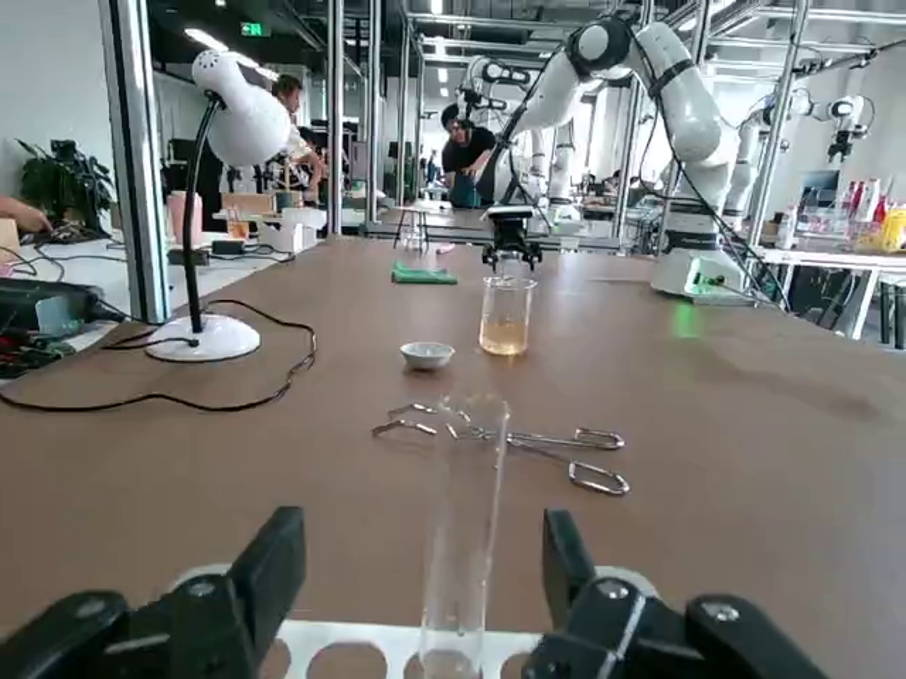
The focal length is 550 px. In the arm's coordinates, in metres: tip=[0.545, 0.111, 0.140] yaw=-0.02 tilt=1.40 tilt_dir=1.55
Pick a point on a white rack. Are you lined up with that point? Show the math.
White rack: pixel (354, 652)
Spot straight below the gripper: (426, 525)
Gap right in the picture ~ -0.021 m
Gap up in the picture ~ -0.003 m
Picture right, in the arm's axes = (cos(yaw), sin(yaw)) = (cos(-0.02), sin(-0.02)) = (1.000, -0.020)
Picture up, in the arm's axes = (-sin(yaw), cos(yaw)) = (0.020, 1.000)
Move = gap right * picture right + gap up * picture up = -0.021 * (1.000, -0.020) + (-0.003) * (0.020, 1.000) = (-0.021, -0.003) m
New position = tip + move = (0.545, 0.111) + (-0.021, -0.003) = (0.524, 0.108) m
Length of the move = sqrt((-0.021)**2 + (-0.003)**2) = 0.021 m
Lined up (within 0.02 m)? 0.021 >= 0.02, so no
